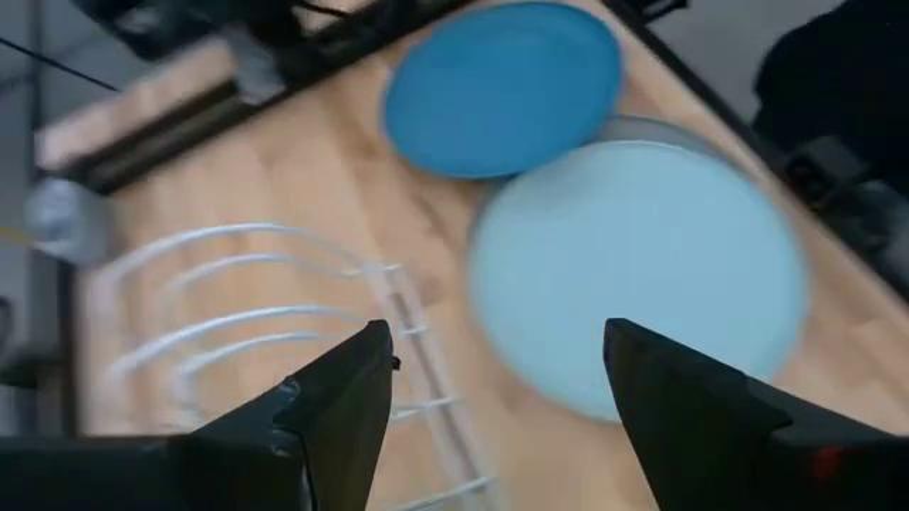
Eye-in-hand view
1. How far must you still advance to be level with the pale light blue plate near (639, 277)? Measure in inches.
11.6 inches.
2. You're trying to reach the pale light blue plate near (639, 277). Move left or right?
Right.
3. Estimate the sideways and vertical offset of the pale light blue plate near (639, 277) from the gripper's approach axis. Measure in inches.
Right by 6.1 inches, down by 4.0 inches.
